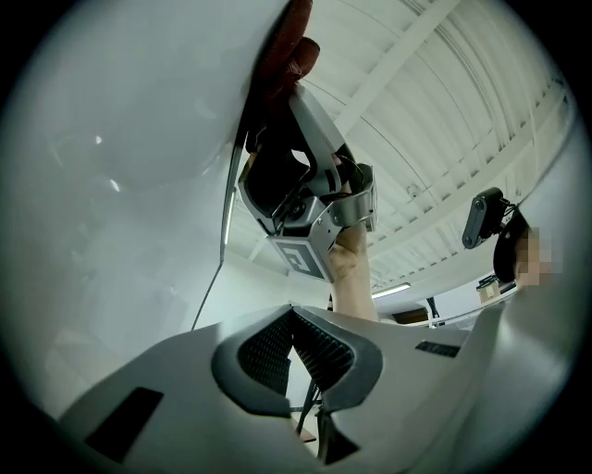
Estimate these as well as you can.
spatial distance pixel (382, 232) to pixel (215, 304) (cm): 283
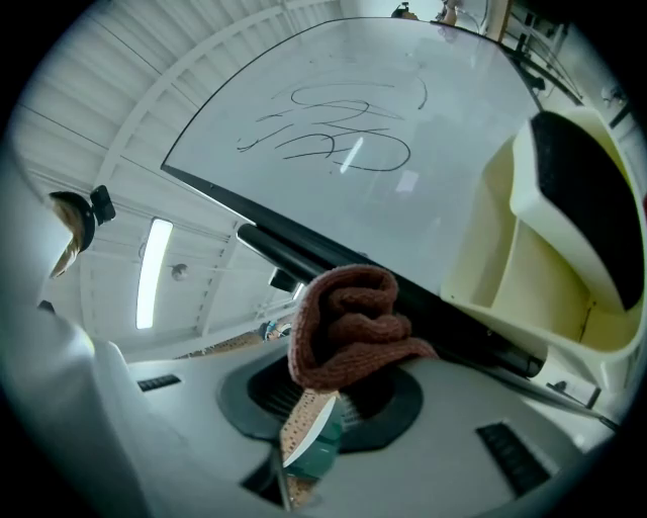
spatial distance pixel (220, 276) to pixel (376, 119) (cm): 250
